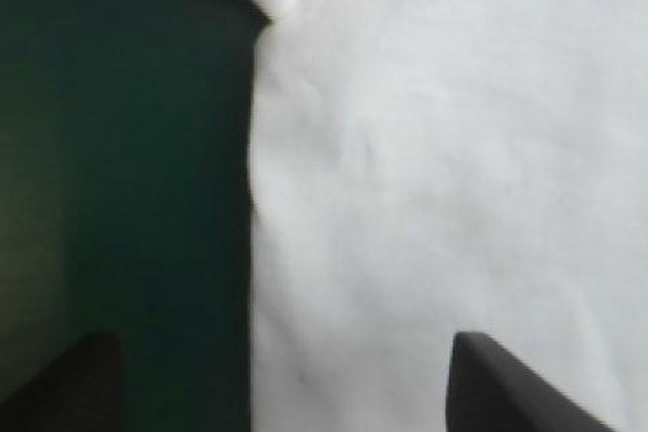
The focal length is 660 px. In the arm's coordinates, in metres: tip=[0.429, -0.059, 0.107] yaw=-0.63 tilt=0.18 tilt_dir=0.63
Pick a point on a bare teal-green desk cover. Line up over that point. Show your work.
Bare teal-green desk cover: pixel (58, 78)
Spot straight below the gripper: (285, 325)
Gap right in the image ≈ -0.045 m
Gap up in the image ≈ 0.055 m
Image right, in the arm's axes = (cos(yaw), sin(yaw)) = (cos(-0.63), sin(-0.63)) = (0.808, -0.589)
Image up, in the arm's axes = (-sin(yaw), cos(yaw)) = (0.589, 0.808)
Move = gap right · image right + gap up · image up = -0.045 · (0.808, -0.589) + 0.055 · (0.589, 0.808) = (-0.004, 0.071) m
Target = tip + move = (0.429, -0.059) + (-0.004, 0.071) = (0.425, 0.012) m
Length of the move = √((-0.004)² + 0.071²) = 0.071 m
Lined up already (within 0.02 m)? 0.071 ≥ 0.02, so no
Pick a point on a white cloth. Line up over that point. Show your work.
White cloth: pixel (484, 115)
Spot straight below the gripper: (285, 325)
Gap right in the image ≈ 0.043 m
Gap up in the image ≈ 0.045 m
Image right, in the arm's axes = (cos(yaw), sin(yaw)) = (cos(-0.63), sin(-0.63)) = (0.808, -0.589)
Image up, in the arm's axes = (-sin(yaw), cos(yaw)) = (0.589, 0.808)
Move = gap right · image right + gap up · image up = 0.043 · (0.808, -0.589) + 0.045 · (0.589, 0.808) = (0.061, 0.011) m
Target = tip + move = (0.429, -0.059) + (0.061, 0.011) = (0.490, -0.048) m
Length of the move = √(0.061² + 0.011²) = 0.062 m
Lined up already (within 0.02 m)? 0.062 ≥ 0.02, so no
